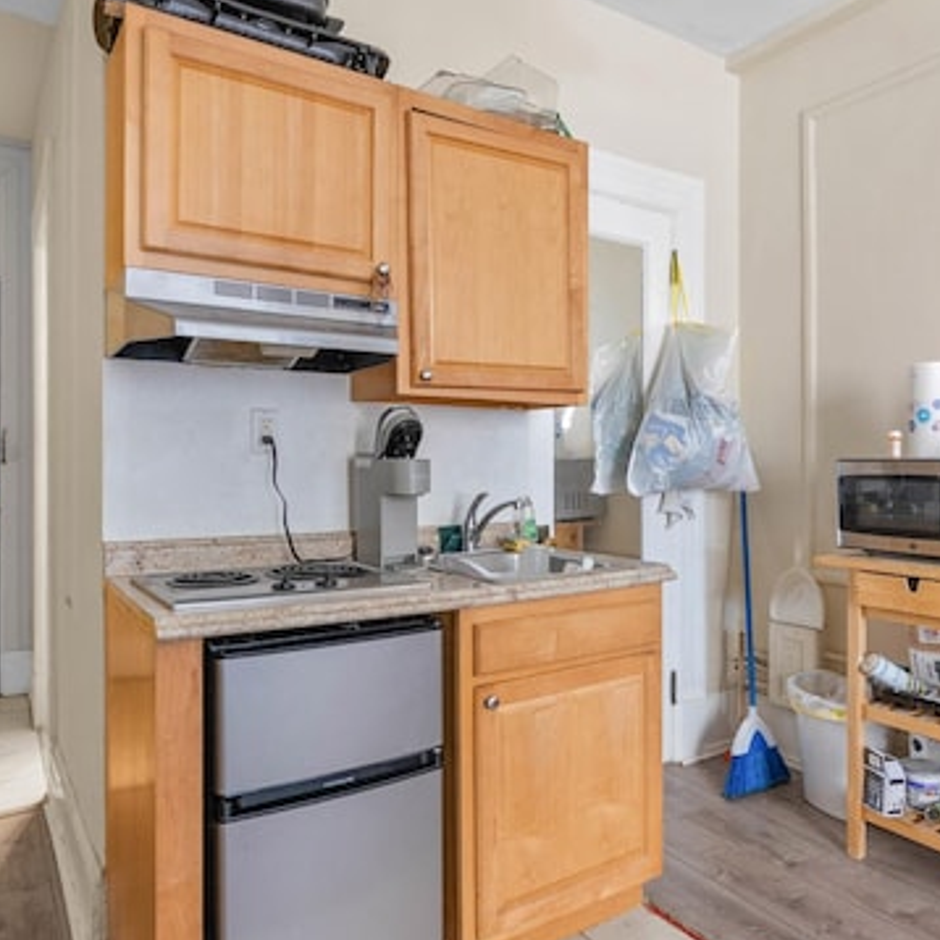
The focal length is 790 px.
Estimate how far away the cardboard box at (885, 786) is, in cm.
231.4
